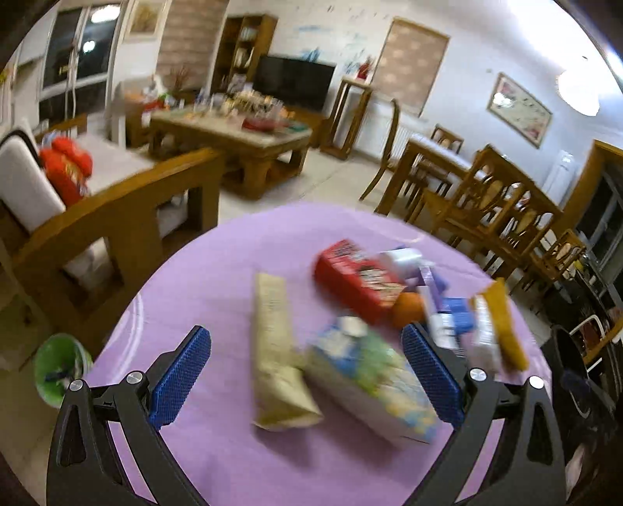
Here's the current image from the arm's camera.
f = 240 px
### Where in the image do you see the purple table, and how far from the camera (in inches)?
(218, 296), 8 inches

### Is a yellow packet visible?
Yes

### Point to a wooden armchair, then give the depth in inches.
(117, 226), 21 inches

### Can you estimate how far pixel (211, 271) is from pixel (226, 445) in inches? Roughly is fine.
6 inches

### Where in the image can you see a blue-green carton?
(370, 382)

